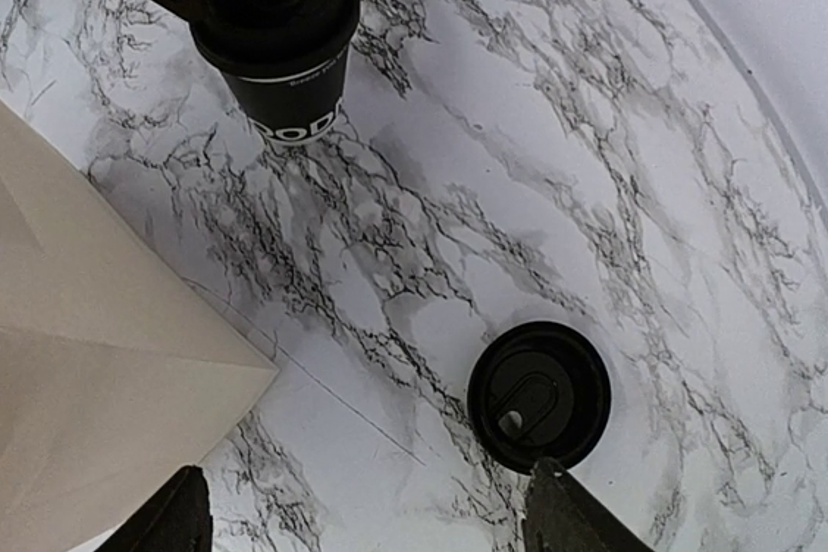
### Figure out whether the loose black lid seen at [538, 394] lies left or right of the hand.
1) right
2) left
1) right

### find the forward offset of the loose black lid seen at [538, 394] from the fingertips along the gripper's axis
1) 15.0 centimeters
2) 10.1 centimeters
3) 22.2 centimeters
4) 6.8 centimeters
1) 15.0 centimeters

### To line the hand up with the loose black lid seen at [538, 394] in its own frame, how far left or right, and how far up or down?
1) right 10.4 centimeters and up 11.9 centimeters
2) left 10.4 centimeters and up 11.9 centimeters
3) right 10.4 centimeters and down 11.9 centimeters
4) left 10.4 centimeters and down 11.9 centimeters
3) right 10.4 centimeters and down 11.9 centimeters

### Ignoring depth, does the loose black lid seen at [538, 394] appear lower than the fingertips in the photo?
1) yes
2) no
2) no

